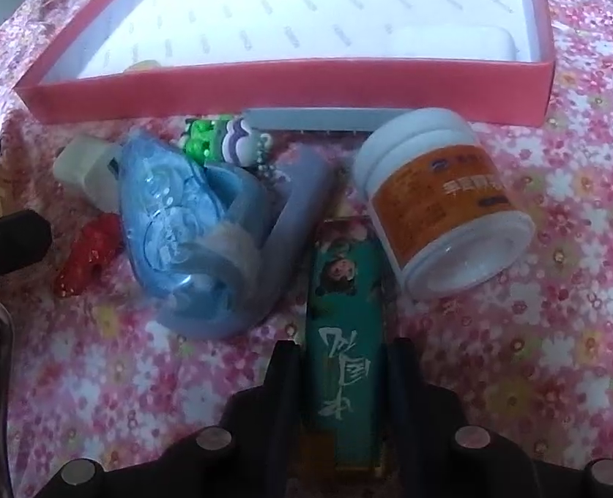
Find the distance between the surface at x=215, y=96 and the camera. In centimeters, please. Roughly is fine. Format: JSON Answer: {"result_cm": 19}
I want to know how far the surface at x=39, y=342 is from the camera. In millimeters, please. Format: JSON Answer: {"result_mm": 160}
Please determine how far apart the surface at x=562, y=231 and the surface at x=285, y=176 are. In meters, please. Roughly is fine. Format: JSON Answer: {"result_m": 0.10}
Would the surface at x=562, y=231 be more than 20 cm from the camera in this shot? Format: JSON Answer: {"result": false}
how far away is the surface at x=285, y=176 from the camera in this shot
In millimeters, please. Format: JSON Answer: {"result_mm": 155}
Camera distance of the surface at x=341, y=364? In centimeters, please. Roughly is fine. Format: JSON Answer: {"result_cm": 11}
